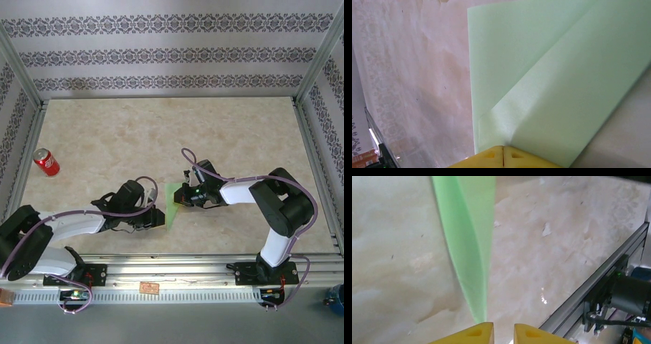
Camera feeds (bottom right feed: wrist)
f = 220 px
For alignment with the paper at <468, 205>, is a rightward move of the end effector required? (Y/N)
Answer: N.
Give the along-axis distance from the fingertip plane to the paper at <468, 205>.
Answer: About 0.049 meters.
